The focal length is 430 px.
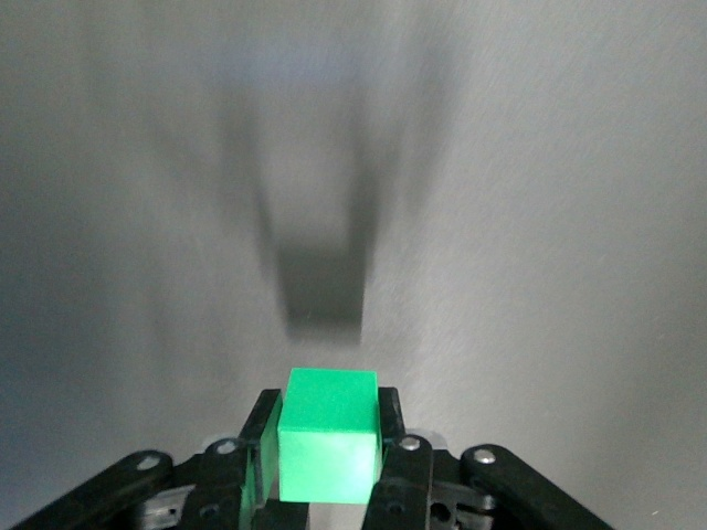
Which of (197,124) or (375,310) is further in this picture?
(375,310)

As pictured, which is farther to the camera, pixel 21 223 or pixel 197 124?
pixel 21 223

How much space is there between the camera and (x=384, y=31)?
0.153 meters

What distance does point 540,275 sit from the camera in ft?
0.628

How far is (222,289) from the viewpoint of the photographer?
0.199 meters

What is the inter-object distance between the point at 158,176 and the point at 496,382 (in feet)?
0.609

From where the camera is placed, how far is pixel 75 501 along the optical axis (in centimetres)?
9.5

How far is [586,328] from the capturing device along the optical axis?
0.663 feet

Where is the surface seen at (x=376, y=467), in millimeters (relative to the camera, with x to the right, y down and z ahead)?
(6, 65, 140)

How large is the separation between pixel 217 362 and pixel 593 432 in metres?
0.203

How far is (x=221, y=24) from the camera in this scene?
0.153 meters

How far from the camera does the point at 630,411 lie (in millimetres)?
222

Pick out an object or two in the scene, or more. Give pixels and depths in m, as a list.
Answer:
- green cube [327, 435]: 0.137 m

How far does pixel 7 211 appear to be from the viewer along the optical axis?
186 mm

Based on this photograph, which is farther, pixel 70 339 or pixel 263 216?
pixel 70 339

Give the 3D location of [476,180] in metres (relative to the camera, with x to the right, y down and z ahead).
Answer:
(0.049, -0.036, 0.174)

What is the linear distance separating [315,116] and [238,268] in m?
0.076

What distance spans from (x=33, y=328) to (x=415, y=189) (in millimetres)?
199
